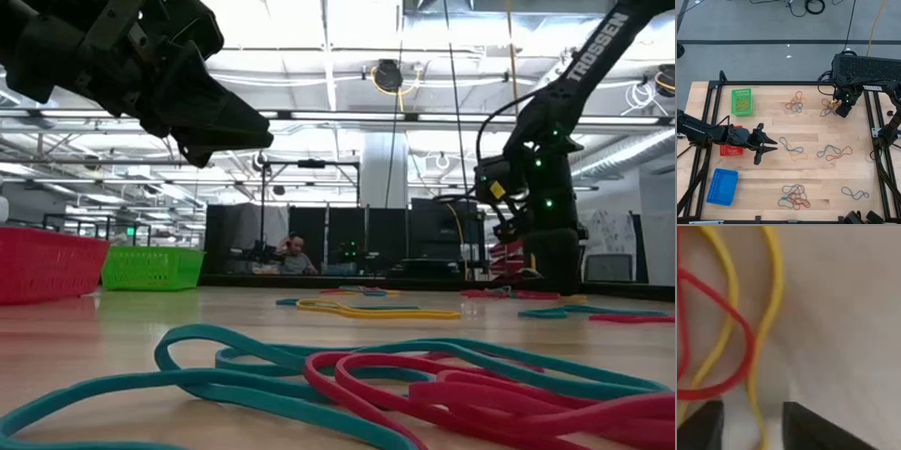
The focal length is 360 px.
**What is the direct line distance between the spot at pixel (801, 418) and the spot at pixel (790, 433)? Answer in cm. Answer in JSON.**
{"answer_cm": 0.5}

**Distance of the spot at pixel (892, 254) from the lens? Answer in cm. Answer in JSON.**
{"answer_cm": 8.5}

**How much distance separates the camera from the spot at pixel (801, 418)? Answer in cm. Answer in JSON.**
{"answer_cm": 9.1}

